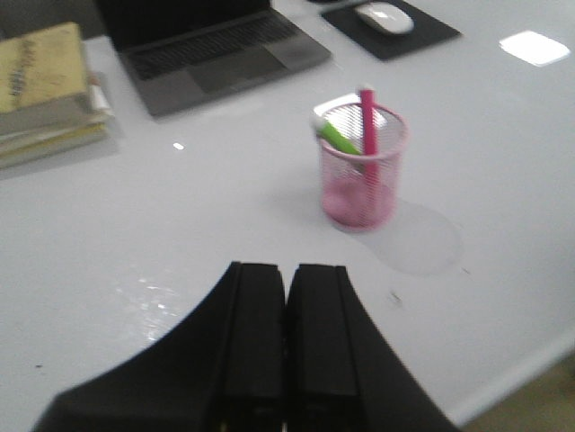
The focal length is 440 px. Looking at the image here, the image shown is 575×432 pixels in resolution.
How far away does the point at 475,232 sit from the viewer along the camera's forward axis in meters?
0.448

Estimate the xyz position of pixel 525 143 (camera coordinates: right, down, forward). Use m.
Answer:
(0.288, -0.064, 0.541)

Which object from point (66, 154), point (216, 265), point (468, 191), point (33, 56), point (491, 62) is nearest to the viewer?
point (216, 265)

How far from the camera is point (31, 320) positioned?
40.3 cm

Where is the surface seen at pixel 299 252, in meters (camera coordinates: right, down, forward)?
(0.011, 0.056, 0.441)

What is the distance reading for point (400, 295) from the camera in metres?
0.401

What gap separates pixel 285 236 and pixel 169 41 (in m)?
0.472

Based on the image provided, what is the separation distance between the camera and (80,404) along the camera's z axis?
0.200 feet

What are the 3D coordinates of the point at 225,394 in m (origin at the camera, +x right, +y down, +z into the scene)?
(-0.010, 0.032, 0.072)

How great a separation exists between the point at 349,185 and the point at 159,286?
0.205 metres

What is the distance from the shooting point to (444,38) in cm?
73.5

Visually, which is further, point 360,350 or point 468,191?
point 468,191

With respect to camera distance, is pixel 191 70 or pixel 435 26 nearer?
pixel 191 70

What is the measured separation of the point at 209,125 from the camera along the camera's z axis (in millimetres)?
602

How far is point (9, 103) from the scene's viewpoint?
1.784 feet

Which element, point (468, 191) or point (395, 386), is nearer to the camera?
point (395, 386)

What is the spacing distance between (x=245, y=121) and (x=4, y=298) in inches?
13.55

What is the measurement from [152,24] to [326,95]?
13.15 inches

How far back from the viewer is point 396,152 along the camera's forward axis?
1.287ft

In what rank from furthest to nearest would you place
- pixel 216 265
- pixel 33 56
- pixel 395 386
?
1. pixel 33 56
2. pixel 216 265
3. pixel 395 386

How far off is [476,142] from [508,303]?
228 millimetres

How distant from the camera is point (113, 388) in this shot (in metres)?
0.065

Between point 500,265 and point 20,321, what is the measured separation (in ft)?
1.464
